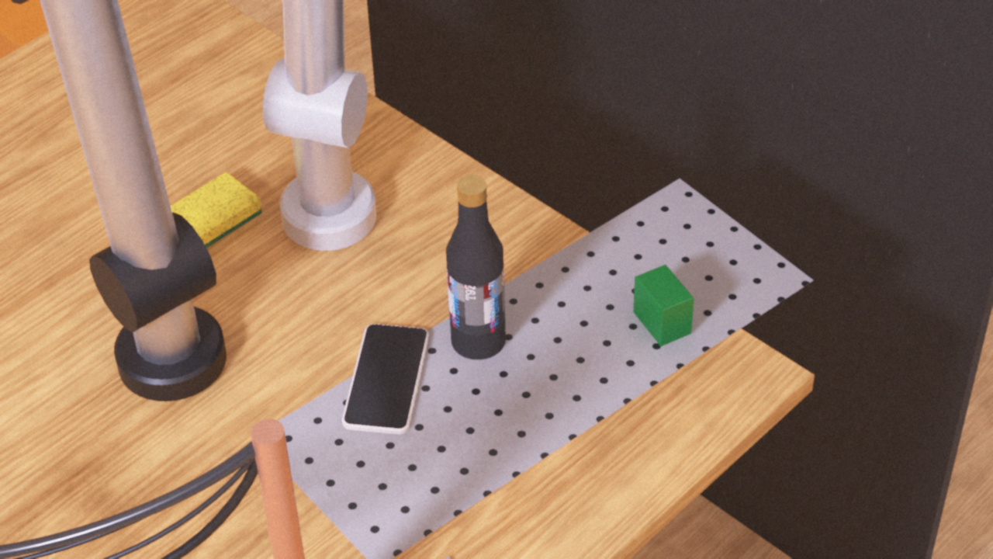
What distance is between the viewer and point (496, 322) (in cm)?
201.6

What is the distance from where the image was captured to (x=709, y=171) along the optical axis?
2561mm

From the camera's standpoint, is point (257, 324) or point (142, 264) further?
point (257, 324)

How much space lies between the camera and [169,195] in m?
2.24

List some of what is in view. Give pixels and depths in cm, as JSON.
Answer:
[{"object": "sponge", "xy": [219, 208], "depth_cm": 218.4}, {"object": "phone", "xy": [385, 379], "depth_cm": 202.0}]

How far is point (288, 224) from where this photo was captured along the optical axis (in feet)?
7.10

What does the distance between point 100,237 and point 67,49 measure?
19.43 inches

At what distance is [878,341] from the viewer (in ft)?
8.21

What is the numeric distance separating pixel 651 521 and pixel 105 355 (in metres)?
0.62

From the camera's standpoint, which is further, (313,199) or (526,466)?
(313,199)

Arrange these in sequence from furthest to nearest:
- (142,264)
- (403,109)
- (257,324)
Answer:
(403,109)
(257,324)
(142,264)

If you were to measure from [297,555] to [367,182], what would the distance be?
0.64 m

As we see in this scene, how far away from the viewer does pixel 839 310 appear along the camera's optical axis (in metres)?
2.53

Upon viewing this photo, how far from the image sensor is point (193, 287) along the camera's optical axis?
1939mm

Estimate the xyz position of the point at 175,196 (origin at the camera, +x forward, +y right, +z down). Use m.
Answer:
(2.237, -0.379, -0.098)

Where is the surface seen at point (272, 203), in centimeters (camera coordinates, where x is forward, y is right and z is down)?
(222.5, -26.3, -8.9)

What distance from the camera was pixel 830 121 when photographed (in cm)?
233.4

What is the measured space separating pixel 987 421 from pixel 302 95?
1554 millimetres
